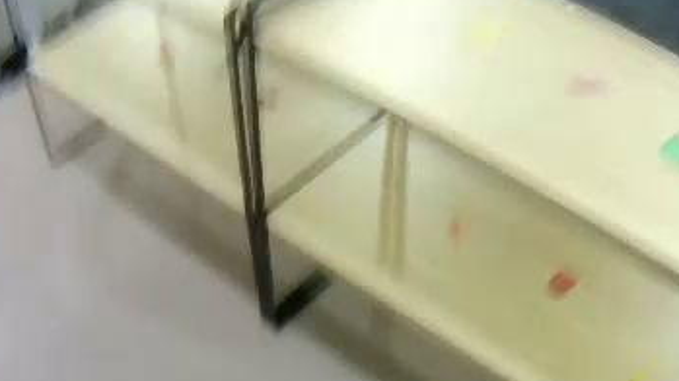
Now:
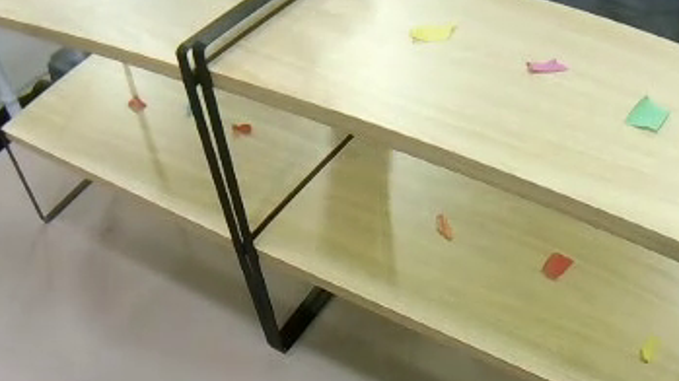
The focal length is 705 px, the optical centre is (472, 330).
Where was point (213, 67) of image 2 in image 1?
[257, 34]
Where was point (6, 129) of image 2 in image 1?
[29, 62]
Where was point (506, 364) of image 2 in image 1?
[501, 372]
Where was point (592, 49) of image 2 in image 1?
[632, 77]
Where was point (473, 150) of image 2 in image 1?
[508, 158]
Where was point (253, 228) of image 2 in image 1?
[270, 201]
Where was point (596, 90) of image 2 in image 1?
[632, 118]
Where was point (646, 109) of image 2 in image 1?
out of view
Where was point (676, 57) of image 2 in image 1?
out of view
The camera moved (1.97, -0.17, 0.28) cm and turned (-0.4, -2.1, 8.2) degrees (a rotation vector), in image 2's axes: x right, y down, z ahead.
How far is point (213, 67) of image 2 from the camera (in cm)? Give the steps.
Match in image 1: (257, 34)
Lens distortion: too large to triangulate
Estimated depth: about 43.2 cm
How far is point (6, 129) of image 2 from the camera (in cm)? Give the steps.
Match in image 1: (29, 62)
Lens distortion: too large to triangulate
Estimated depth: about 67.4 cm
